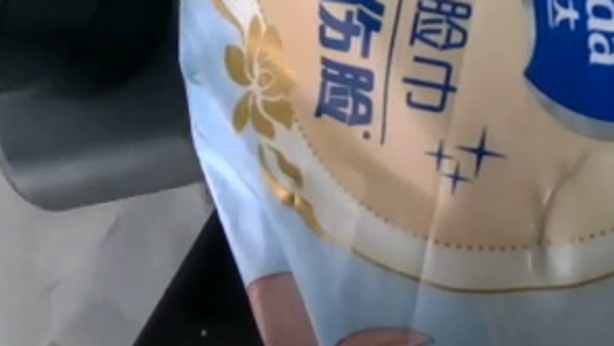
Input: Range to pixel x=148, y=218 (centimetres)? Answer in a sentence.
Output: Pixel x=148, y=218 lies at roughly 20 centimetres from the camera.
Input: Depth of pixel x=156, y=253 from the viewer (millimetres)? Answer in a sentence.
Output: From where the picture was taken, pixel x=156, y=253 is about 196 millimetres away.
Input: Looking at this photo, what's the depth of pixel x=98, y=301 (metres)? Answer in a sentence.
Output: The depth of pixel x=98, y=301 is 0.20 metres.
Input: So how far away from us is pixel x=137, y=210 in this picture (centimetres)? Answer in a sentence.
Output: From where the picture was taken, pixel x=137, y=210 is about 20 centimetres away.
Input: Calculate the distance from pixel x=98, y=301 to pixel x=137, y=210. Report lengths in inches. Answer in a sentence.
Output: Pixel x=98, y=301 and pixel x=137, y=210 sit about 1 inch from each other.
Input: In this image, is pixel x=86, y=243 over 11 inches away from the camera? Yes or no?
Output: no
